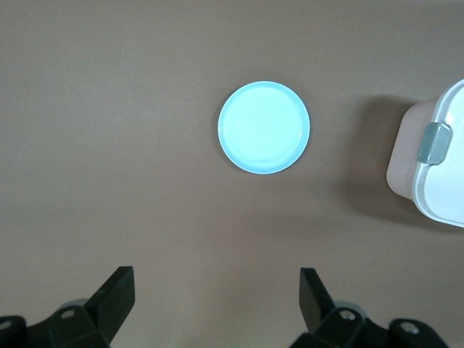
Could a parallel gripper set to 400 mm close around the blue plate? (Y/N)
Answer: Y
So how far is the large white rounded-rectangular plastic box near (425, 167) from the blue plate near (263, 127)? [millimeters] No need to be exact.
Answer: 294 mm
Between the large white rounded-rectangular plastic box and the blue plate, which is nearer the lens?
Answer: the large white rounded-rectangular plastic box
